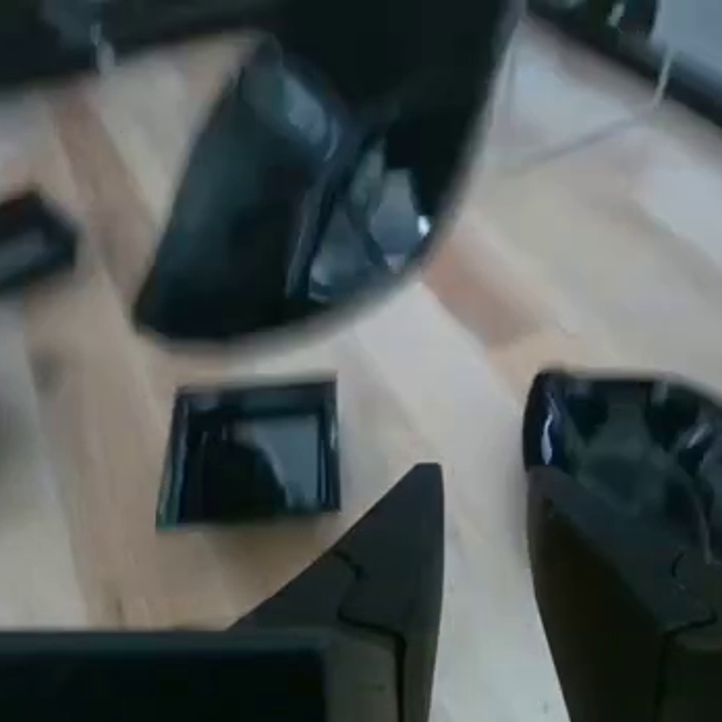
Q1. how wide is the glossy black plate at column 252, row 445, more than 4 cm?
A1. yes

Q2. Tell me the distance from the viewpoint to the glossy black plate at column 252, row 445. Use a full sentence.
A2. The distance from the camera to the glossy black plate at column 252, row 445 is 25.8 cm.

